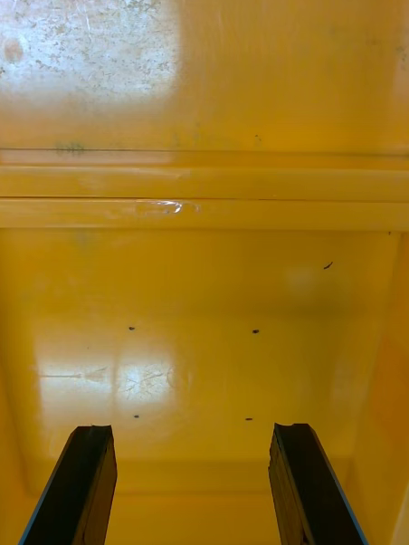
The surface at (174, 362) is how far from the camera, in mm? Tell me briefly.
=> The depth of the surface at (174, 362) is 281mm.
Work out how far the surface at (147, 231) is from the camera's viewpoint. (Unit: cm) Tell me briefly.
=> The surface at (147, 231) appears at a camera distance of 24.2cm.
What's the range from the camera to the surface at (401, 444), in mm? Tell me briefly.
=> From the lens, the surface at (401, 444) is about 258mm away.
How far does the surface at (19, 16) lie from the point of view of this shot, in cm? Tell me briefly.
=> The surface at (19, 16) has a depth from the camera of 19.6cm.
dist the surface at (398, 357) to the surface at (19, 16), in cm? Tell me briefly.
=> Straight-line distance, the surface at (398, 357) to the surface at (19, 16): 32.9cm.
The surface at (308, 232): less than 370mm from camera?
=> Yes.
